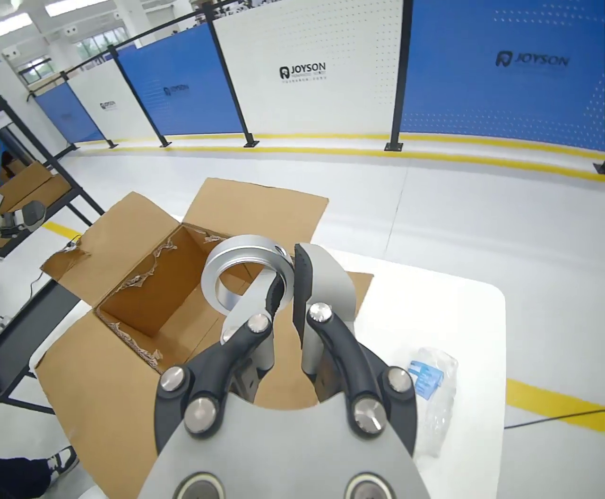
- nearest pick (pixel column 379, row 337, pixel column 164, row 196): pixel column 379, row 337
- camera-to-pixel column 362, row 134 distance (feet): 6.8
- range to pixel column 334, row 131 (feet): 7.1
